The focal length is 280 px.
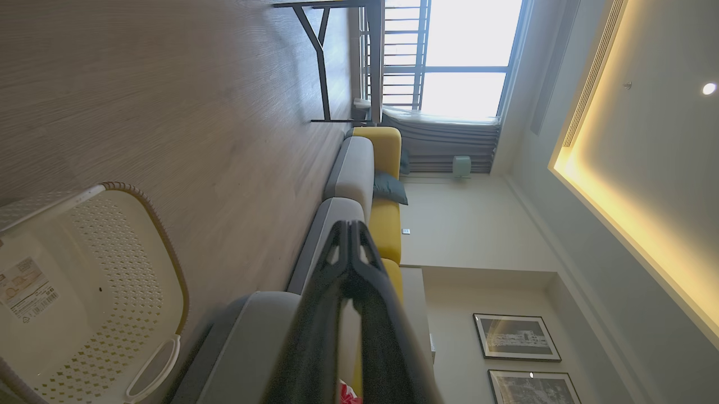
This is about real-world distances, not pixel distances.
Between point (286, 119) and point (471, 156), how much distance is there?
3.04 meters

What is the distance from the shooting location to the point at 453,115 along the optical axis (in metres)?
3.67

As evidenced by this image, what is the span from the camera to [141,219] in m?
0.42

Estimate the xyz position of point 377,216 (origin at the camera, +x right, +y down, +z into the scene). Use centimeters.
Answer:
(19.1, 21.9, 256.9)

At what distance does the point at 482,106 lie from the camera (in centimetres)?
363.2

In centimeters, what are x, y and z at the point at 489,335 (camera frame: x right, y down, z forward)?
(110.4, 119.1, 225.8)

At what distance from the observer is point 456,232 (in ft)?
9.39

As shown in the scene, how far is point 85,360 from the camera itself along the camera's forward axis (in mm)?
403

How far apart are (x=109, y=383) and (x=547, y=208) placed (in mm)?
3457

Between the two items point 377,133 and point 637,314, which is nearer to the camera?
point 637,314

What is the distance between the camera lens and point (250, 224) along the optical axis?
101.8 centimetres

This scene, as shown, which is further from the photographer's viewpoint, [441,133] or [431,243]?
[441,133]

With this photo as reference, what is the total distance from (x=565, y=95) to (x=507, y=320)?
2270 millimetres

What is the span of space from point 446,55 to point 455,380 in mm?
3393

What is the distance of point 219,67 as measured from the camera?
0.81m

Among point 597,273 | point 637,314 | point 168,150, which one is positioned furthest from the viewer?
point 597,273

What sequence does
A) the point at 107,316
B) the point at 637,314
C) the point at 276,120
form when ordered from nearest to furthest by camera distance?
1. the point at 107,316
2. the point at 276,120
3. the point at 637,314

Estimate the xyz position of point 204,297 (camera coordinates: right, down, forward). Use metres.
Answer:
(-0.425, 0.294, 0.760)

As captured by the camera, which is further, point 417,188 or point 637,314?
point 417,188

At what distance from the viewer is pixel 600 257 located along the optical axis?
6.953 ft

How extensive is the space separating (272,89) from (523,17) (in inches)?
125.58

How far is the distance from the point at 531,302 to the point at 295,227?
7.660 ft

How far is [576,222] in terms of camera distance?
2.44 meters
